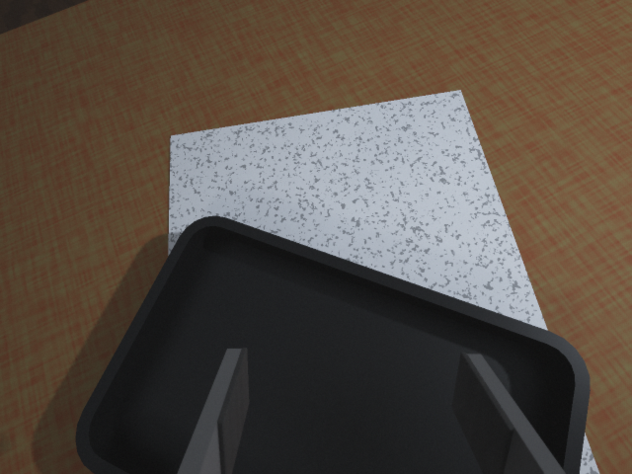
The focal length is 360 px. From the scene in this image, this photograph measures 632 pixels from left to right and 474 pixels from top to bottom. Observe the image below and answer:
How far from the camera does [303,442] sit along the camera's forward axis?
0.642 ft

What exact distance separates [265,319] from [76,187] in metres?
0.18

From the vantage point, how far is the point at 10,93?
31.2 cm

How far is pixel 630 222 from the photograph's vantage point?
0.23 metres

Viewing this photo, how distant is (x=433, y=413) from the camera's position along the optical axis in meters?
0.20

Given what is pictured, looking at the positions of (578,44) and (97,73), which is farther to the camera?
(97,73)

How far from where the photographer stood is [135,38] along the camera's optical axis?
0.33 m

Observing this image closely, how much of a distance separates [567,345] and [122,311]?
0.844 feet

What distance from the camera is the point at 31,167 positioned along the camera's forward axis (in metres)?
0.28

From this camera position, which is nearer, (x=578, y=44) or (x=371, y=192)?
(x=371, y=192)

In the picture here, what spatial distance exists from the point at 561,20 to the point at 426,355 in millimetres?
294

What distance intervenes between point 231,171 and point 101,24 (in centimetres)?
21.4

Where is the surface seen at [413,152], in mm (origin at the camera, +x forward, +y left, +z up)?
(260, -70, 60)

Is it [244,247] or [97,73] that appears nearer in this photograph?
[244,247]

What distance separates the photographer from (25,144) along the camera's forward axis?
11.42 inches

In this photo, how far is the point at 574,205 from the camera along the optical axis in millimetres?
237

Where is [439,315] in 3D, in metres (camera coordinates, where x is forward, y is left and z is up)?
(0.214, -0.073, -0.046)
